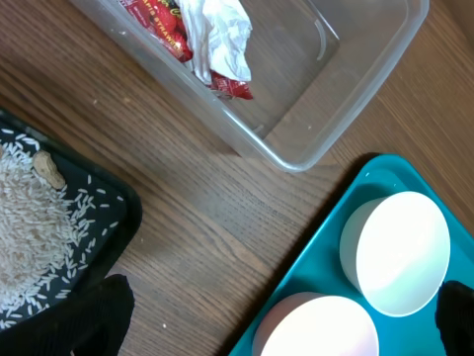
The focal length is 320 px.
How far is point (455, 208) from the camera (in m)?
0.408
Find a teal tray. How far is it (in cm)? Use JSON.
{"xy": [388, 177], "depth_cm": 35.2}
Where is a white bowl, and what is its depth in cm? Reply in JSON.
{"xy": [316, 324], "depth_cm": 27.7}
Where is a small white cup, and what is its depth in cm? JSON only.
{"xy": [395, 243], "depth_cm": 34.3}
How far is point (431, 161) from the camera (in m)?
0.387
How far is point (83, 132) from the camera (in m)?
0.233
